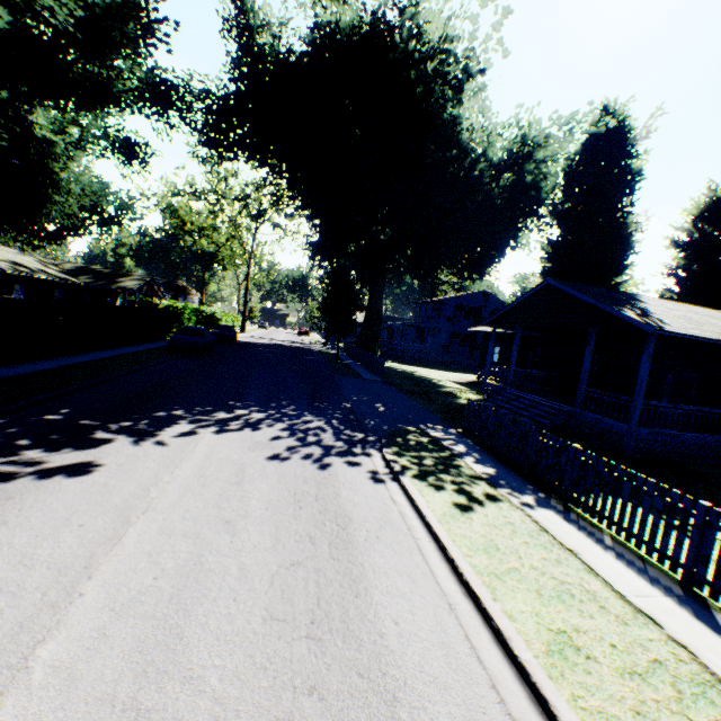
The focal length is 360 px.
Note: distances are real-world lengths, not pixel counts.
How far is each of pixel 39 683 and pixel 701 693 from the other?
5858mm

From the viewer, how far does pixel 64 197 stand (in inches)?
1500

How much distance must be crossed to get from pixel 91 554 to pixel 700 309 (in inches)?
972

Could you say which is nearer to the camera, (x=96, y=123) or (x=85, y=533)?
(x=85, y=533)

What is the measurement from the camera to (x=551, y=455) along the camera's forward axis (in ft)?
27.3

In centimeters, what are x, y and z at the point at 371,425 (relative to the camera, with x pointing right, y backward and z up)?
(35, -1184, -213)

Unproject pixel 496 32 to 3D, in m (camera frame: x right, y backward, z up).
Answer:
(9.19, -24.41, 22.23)

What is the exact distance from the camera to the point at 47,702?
2.69 meters

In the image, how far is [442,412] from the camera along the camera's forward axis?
51.6 ft

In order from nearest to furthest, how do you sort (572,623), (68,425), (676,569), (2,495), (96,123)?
(572,623) < (2,495) < (676,569) < (68,425) < (96,123)

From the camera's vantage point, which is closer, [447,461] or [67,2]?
[447,461]

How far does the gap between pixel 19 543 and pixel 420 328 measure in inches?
1971

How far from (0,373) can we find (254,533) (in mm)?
11699

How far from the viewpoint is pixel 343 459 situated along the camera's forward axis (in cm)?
855

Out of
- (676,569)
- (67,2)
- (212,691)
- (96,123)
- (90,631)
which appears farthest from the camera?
(96,123)

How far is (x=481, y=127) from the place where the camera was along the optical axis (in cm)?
2420

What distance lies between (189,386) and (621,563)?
13.4 metres

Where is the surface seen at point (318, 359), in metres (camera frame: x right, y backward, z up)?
(-3.60, -30.69, 0.05)

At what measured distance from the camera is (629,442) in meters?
12.7

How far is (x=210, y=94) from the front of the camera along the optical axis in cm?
2842

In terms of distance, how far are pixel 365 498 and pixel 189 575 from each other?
3.29 m

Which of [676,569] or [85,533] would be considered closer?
[85,533]

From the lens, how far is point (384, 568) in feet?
15.8
